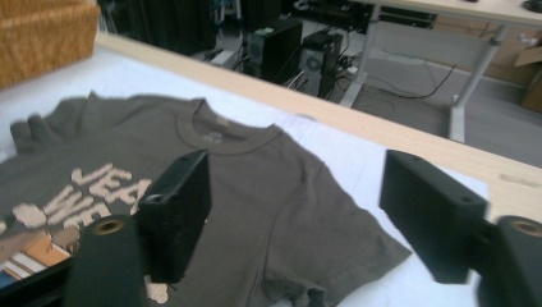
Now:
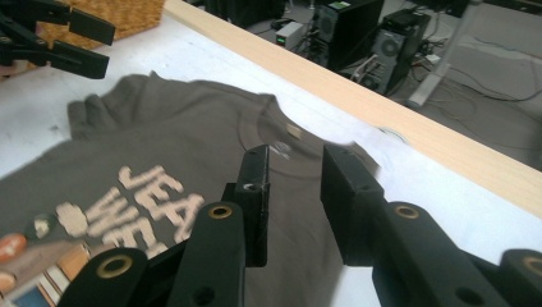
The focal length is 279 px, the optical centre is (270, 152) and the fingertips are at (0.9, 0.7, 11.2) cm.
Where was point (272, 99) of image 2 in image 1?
[203, 102]
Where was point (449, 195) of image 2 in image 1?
[347, 149]
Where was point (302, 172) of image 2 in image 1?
[233, 150]
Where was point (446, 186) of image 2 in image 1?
[345, 144]
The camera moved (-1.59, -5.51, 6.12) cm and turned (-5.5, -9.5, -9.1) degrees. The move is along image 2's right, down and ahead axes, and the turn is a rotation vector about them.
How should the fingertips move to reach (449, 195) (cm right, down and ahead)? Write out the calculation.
Match in image 1: (347, 149)
Lens distortion: small
Corrected for the turn = (347, 149) rotated by (5.5, 9.5, 9.1) degrees = (402, 138)
Shift in y = 138 - 195 = -57 px
Pixels from centre = 138 - 152 = -14 px
Depth = (focal length * move down - pixels from centre * move ahead) / shift = (279 * (-5.51) - (-14) * 6.12) / (-57) = (-1537.29 - (-85.68)) / (-57) = -1451.61 / (-57) = 25.5 cm
Right of the camera = (x - centre x) * depth / focal length = (449 - 270) * 25.5 / 279 = 16.4 cm
Down from the camera = (y - centre y) * depth / focal length = (195 - 152) * 25.5 / 279 = 3.9 cm
Offset = (right, down, depth) - fingertips = (16.4, 3.9, 25.5) - (0.9, 0.7, 11.2) = (15.5, 3.2, 14.3) cm
Would the fingertips close on that exact spot? no
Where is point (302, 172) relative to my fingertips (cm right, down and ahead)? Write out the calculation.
Match in image 1: (233, 150)
Lens distortion: small
Corrected for the turn = (233, 150) rotated by (5.5, 9.5, 9.1) degrees = (282, 121)
Shift in y = 121 - 172 = -51 px
Pixels from centre = 121 - 152 = -31 px
Depth = (focal length * move down - pixels from centre * move ahead) / shift = (279 * (-5.51) - (-31) * 6.12) / (-51) = (-1537.29 - (-189.72)) / (-51) = -1347.57 / (-51) = 26.4 cm
Right of the camera = (x - centre x) * depth / focal length = (302 - 270) * 26.4 / 279 = 3.0 cm
Down from the camera = (y - centre y) * depth / focal length = (172 - 152) * 26.4 / 279 = 1.9 cm
Offset = (right, down, depth) - fingertips = (3.0, 1.9, 26.4) - (0.9, 0.7, 11.2) = (2.1, 1.2, 15.2) cm
Would the fingertips close on that exact spot? no
